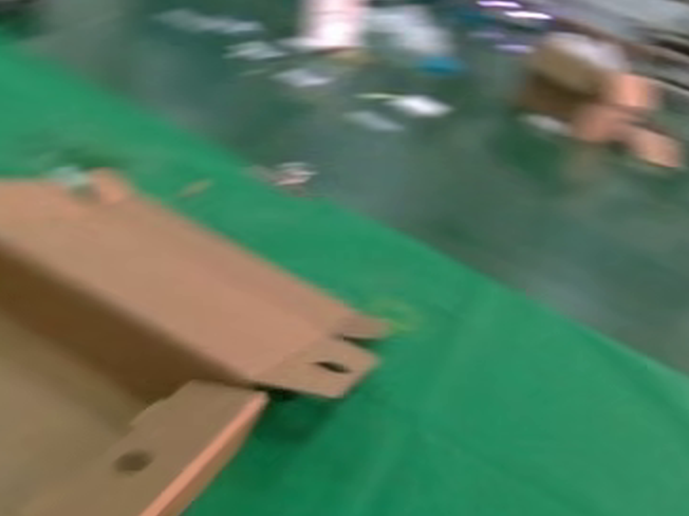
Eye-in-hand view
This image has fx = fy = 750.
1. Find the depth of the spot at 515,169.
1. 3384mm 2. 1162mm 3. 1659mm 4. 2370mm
1
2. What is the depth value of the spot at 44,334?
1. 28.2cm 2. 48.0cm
2
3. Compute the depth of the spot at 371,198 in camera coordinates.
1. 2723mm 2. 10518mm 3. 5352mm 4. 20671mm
1
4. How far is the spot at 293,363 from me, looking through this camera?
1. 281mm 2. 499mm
2
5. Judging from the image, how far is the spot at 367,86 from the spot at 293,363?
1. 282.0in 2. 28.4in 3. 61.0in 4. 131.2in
4
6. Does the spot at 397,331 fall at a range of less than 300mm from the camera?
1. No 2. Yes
1
